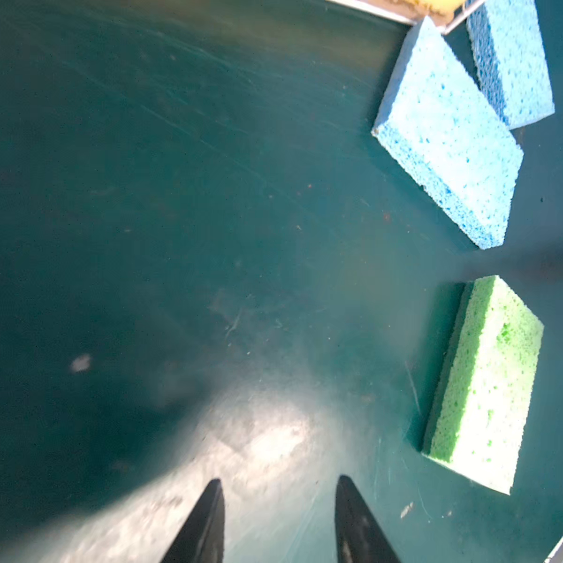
### If pixels are streamed from the bottom row upward, does the green sponge seen at (480,407) arrive before the blue sponge seen at (440,130)?
Yes

### Which edge of the image, right or left, is the green sponge seen at (480,407) closer to than the gripper is?
Right

